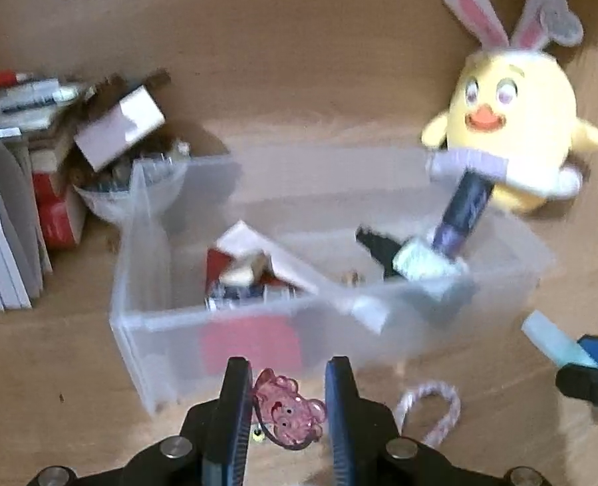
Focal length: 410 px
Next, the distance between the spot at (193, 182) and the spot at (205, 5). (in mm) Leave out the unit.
177
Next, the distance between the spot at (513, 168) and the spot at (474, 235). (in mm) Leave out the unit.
87
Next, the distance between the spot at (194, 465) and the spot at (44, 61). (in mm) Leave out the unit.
384
